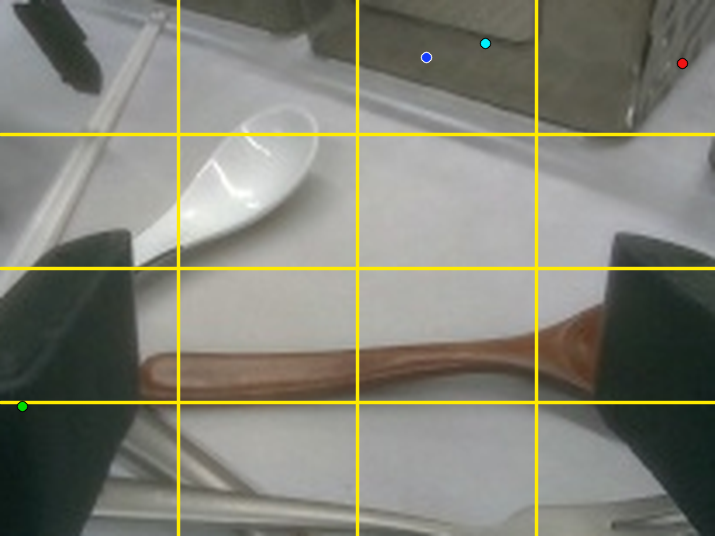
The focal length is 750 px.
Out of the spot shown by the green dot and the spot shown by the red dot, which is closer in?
the spot shown by the green dot

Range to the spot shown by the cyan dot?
about 10.8 in

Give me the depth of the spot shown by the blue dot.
about 11.6 in

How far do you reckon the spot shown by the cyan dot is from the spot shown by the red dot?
about 2.9 in

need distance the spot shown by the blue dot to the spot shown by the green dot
about 10.1 in

